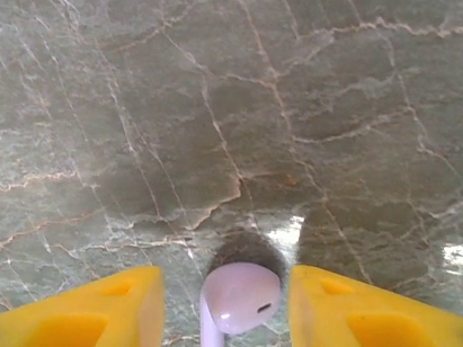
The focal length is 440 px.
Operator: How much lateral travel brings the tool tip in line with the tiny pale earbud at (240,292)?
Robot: right: 0.3 cm
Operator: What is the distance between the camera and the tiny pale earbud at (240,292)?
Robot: about 9.4 cm
